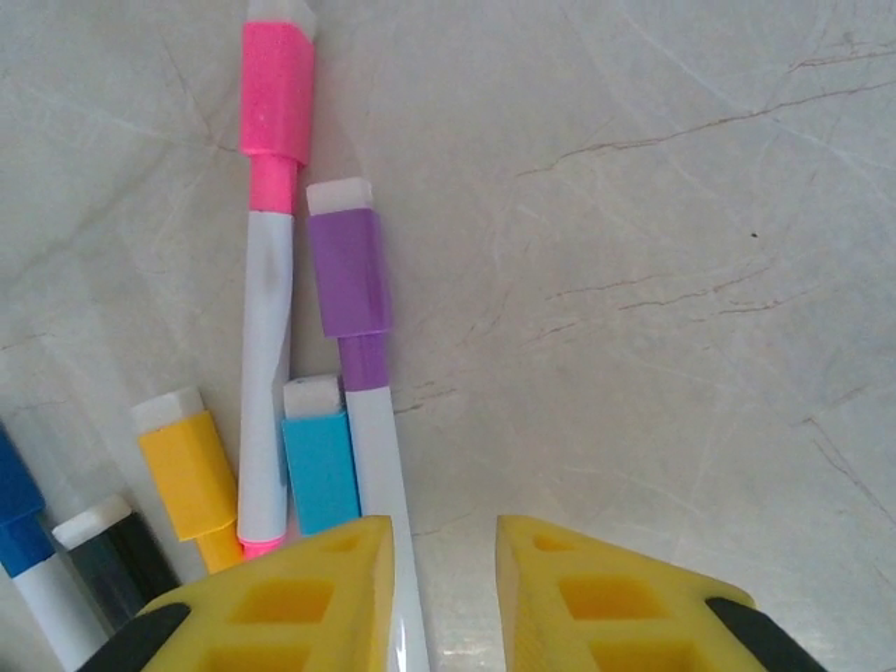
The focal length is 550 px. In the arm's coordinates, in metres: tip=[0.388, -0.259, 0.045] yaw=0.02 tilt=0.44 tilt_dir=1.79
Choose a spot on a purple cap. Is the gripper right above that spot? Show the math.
Purple cap: at (346, 238)
Going straight down, the gripper lands at: (454, 502)
Gap right in the image ≈ -0.020 m
Gap up in the image ≈ 0.054 m
Image right, in the arm's axes = (cos(yaw), sin(yaw)) = (cos(0.02), sin(0.02)) = (1.000, 0.020)
Image up, in the arm's axes = (-sin(yaw), cos(yaw)) = (-0.020, 1.000)
Move = gap right × image right + gap up × image up = -0.020 × (1.000, 0.020) + 0.054 × (-0.020, 1.000) = (-0.021, 0.054) m
Goal = tip + move = (0.388, -0.259) + (-0.021, 0.054) = (0.367, -0.205) m
Length of the move = √((-0.021)² + 0.054²) = 0.058 m
Lined up (within 0.02 m)? 0.058 ≥ 0.02, so no
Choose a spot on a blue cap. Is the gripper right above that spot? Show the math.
Blue cap: at (25, 546)
Going straight down, the gripper lands at: (454, 502)
Gap right in the image ≈ -0.094 m
Gap up in the image ≈ -0.010 m
Image right, in the arm's axes = (cos(yaw), sin(yaw)) = (cos(0.02), sin(0.02)) = (1.000, 0.020)
Image up, in the arm's axes = (-sin(yaw), cos(yaw)) = (-0.020, 1.000)
Move = gap right × image right + gap up × image up = -0.094 × (1.000, 0.020) + (-0.010) × (-0.020, 1.000) = (-0.094, -0.012) m
Goal = tip + move = (0.388, -0.259) + (-0.094, -0.012) = (0.294, -0.271) m
Length of the move = √((-0.094)² + (-0.012)²) = 0.095 m
Lined up (within 0.02 m)? 0.095 ≥ 0.02, so no
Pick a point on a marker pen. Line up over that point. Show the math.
Marker pen: at (277, 31)
Going straight down, the gripper lands at: (454, 502)
Gap right in the image ≈ -0.033 m
Gap up in the image ≈ 0.094 m
Image right, in the arm's axes = (cos(yaw), sin(yaw)) = (cos(0.02), sin(0.02)) = (1.000, 0.020)
Image up, in the arm's axes = (-sin(yaw), cos(yaw)) = (-0.020, 1.000)
Move = gap right × image right + gap up × image up = -0.033 × (1.000, 0.020) + 0.094 × (-0.020, 1.000) = (-0.035, 0.093) m
Goal = tip + move = (0.388, -0.259) + (-0.035, 0.093) = (0.353, -0.166) m
Length of the move = √((-0.035)² + 0.093²) = 0.099 m
Lined up to begin with (within 0.02 m)? 0.099 ≥ 0.02, so no
